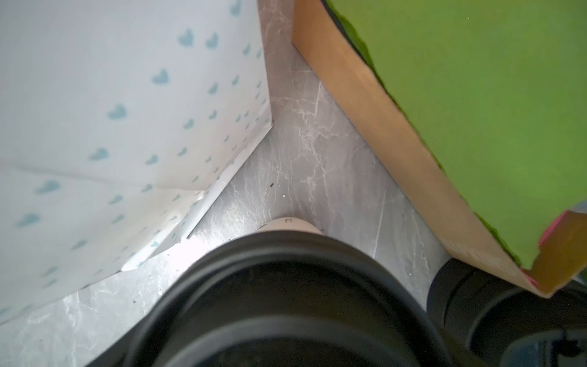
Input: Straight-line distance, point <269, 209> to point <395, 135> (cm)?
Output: ~10.1 centimeters
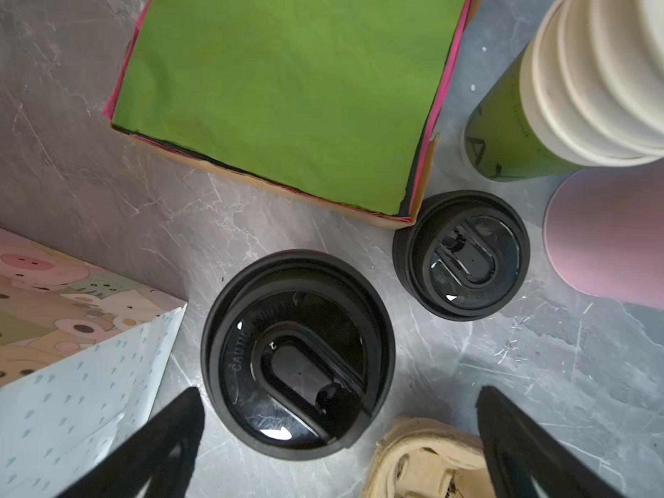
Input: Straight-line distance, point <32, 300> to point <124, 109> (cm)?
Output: ~11.8 centimeters
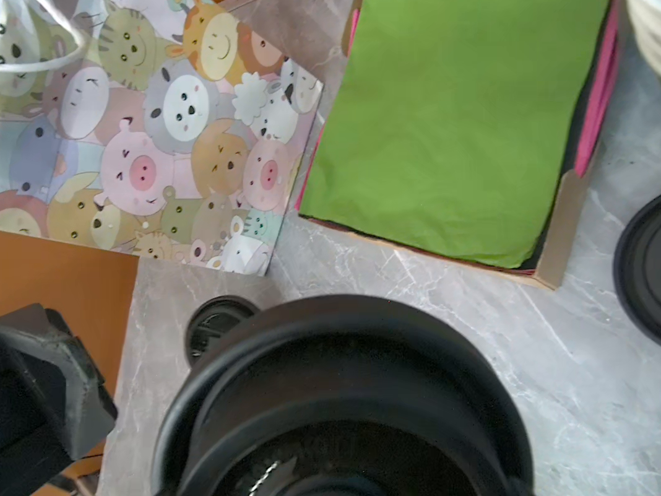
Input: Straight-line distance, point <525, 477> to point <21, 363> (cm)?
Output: ~18.7 centimeters
